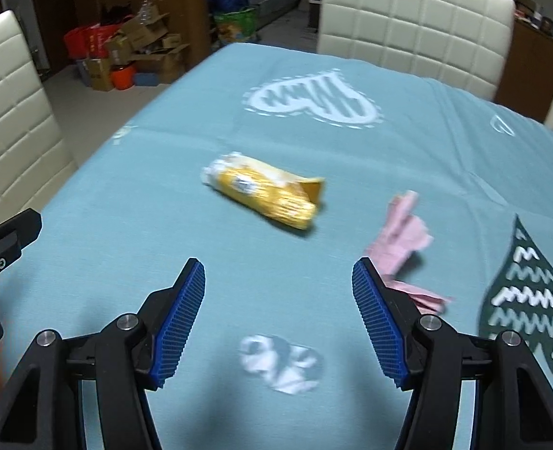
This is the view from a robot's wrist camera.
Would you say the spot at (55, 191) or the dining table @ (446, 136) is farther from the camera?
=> The spot at (55, 191)
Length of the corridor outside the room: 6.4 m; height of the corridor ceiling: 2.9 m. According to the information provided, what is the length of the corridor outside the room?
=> 6.4 m
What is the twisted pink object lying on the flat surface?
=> It appears to be a crumpled piece of pink paper or tissue.
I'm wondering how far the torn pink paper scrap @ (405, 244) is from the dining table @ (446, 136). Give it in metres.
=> About 0.213 m
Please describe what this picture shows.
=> A robotic gripper with blue-padded fingers is positioned above a table covered with a blue cloth, on which several crumpled scraps and wrappers lie, with pale chairs and a cluster of boxes and bags in the background.
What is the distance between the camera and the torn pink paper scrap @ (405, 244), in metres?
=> About 0.179 m
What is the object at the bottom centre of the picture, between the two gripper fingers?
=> A crumpled, whitish, translucent scrap.
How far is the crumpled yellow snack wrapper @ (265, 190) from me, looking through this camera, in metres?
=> About 0.220 m
